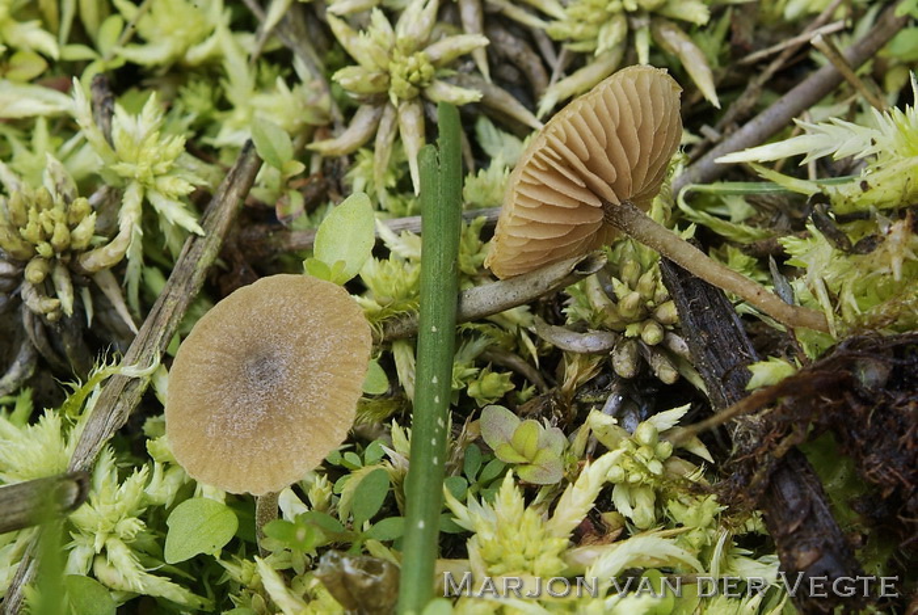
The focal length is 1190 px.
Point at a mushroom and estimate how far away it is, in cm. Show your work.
Location: (609, 189)
Opposite edges: (533, 142), (826, 325)
Span in the image = sqrt((826 - 533)**2 + (325 - 142)**2) = 345 px
Real span ~ 2.8 cm
Depth = focal length * real span / span in the image = 1190 * 2.8 / 345 = 9.7 cm
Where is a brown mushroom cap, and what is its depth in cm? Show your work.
Location: (268, 384)
Opposite edges: (197, 479), (339, 287)
Span in the image = sqrt((339 - 197)**2 + (479 - 287)**2) = 239 px
Real span ~ 1.8 cm
Depth = focal length * real span / span in the image = 1190 * 1.8 / 239 = 9.0 cm
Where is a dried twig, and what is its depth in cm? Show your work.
Location: (306, 239)
Opposite edges: (240, 241), (500, 210)
Span in the image = sqrt((500 - 240)**2 + (241 - 210)**2) = 262 px
Real span ~ 2.6 cm
Depth = focal length * real span / span in the image = 1190 * 2.6 / 262 = 11.8 cm
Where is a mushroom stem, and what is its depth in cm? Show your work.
Location: (707, 266)
Opposite edges: (602, 203), (828, 329)
Span in the image = sqrt((828 - 602)**2 + (329 - 203)**2) = 259 px
Real span ~ 2.1 cm
Depth = focal length * real span / span in the image = 1190 * 2.1 / 259 = 9.6 cm
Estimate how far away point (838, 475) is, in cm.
9.6
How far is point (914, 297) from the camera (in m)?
0.096
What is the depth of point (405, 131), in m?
0.118
